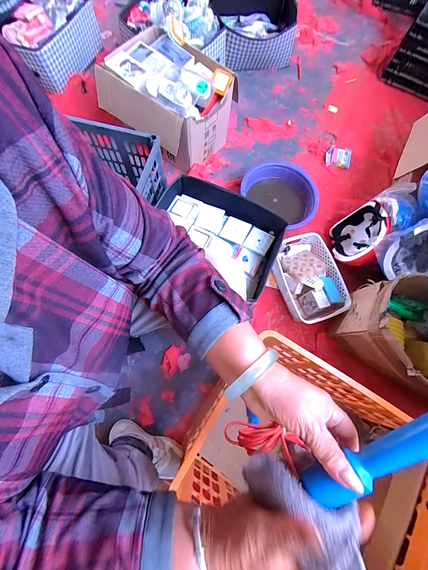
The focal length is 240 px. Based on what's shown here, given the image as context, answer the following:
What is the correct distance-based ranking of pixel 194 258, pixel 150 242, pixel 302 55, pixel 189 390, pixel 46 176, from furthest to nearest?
pixel 302 55
pixel 189 390
pixel 194 258
pixel 150 242
pixel 46 176

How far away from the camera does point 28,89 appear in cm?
15.7

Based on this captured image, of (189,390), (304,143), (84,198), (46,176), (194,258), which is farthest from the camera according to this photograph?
(304,143)

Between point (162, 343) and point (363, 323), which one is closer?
point (363, 323)

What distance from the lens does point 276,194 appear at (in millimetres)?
960

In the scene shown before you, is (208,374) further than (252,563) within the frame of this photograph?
Yes

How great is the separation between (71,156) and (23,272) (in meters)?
0.095

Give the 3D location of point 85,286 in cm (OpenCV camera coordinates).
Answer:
(-12.4, 0.2, 23.1)

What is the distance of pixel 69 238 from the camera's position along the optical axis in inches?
8.33

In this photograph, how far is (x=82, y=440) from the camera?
38.1cm

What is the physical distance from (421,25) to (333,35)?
502 millimetres

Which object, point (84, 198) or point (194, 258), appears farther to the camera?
point (194, 258)

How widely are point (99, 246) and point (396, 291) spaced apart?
0.828 metres

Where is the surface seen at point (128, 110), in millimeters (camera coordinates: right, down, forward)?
(-309, -631, 866)

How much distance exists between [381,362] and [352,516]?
57.3 centimetres

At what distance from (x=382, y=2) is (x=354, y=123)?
93.8 centimetres

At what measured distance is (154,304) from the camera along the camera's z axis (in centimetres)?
31.9

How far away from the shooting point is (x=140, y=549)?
0.733 feet

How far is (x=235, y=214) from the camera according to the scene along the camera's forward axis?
0.855m

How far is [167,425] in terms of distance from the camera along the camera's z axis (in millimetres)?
733

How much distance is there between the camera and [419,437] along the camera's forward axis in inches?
8.26

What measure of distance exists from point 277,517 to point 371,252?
786 millimetres

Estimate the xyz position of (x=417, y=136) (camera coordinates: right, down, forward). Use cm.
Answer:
(74.9, -54.8, 88.1)
